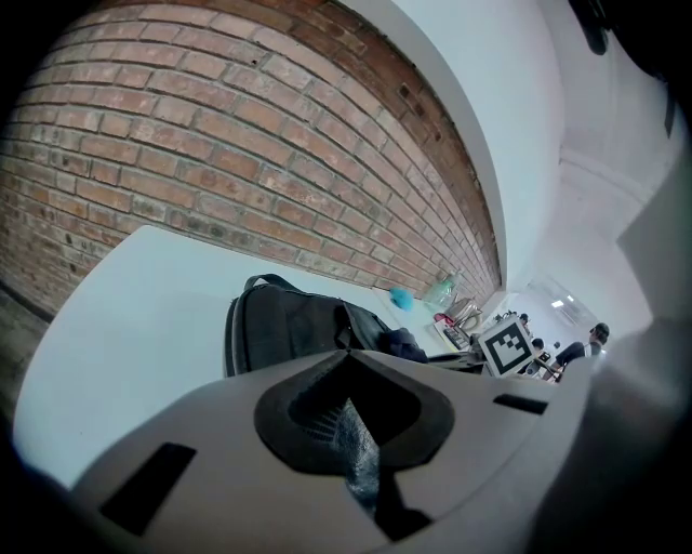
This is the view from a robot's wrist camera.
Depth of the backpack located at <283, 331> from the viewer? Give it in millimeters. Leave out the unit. 143
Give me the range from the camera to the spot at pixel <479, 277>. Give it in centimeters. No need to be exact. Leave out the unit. 133
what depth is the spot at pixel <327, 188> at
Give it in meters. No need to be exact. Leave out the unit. 0.41
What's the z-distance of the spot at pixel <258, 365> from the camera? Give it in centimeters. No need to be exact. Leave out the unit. 10
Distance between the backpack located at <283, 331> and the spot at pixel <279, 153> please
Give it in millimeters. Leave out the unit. 387
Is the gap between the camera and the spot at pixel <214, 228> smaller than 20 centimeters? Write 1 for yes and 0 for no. 0
